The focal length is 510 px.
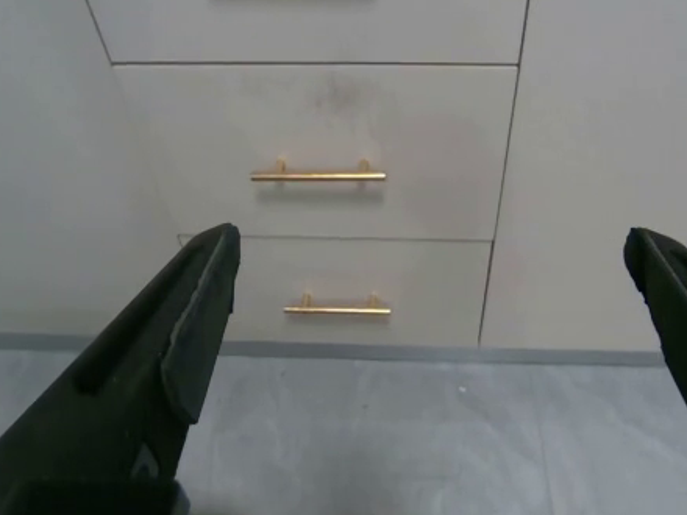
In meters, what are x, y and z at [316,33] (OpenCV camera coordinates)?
(-0.025, -0.213, 0.487)

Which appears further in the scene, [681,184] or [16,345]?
[16,345]

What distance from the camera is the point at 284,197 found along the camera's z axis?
63.7 cm

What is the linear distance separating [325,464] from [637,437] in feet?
1.460

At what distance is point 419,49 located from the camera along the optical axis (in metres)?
0.483

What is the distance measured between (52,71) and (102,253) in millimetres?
283

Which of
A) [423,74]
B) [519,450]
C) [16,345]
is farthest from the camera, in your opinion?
[16,345]

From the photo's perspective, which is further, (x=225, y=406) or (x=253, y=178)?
(x=225, y=406)

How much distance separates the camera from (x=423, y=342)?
83.2 cm

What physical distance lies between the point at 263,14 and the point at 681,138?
1.461ft

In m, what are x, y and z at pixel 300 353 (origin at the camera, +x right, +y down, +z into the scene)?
(-0.069, 0.159, 0.855)

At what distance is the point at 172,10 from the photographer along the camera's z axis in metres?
0.493

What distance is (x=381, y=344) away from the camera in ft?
2.779

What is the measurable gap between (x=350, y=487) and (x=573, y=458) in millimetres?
311

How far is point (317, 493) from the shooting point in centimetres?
69.5

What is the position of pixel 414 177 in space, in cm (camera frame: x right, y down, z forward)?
(8.3, -9.3, 58.6)

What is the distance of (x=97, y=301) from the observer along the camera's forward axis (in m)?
0.858

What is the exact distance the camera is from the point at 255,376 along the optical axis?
834 mm

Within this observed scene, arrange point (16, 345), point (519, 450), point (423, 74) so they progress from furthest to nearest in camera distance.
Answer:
point (16, 345), point (519, 450), point (423, 74)

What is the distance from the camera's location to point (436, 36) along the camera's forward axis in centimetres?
47.2

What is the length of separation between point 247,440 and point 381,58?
0.561 m

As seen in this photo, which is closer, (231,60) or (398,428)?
(231,60)

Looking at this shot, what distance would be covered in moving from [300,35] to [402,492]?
57.4cm
